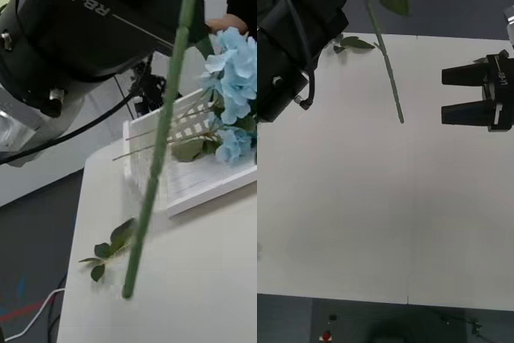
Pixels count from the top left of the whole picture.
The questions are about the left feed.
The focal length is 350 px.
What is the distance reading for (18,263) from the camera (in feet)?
7.22

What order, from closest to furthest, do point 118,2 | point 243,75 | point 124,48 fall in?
point 118,2 → point 124,48 → point 243,75

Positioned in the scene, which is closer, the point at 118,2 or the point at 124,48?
the point at 118,2

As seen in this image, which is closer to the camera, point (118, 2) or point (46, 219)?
point (118, 2)

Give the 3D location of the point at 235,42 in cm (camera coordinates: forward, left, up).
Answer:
(62.2, -19.9, 24.0)

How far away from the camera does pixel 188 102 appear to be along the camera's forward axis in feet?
2.60

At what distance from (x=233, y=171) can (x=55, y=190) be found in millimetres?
2207

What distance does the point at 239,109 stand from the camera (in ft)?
2.09

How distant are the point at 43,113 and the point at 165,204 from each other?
0.47 meters

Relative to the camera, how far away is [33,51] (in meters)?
0.21

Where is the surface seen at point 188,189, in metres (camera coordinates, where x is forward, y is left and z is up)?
(0.686, -0.119, -0.036)

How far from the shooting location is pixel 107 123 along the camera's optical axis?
8.097ft

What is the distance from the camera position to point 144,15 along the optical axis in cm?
18.2

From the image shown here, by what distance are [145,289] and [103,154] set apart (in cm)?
54.4

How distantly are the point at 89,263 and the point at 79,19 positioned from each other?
553 mm

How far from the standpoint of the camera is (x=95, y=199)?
0.85m

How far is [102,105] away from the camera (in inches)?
93.42
